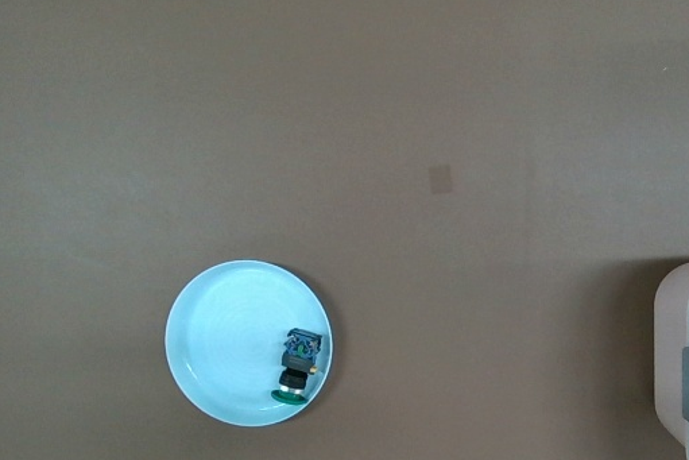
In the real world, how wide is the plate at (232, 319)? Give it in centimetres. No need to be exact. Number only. 18
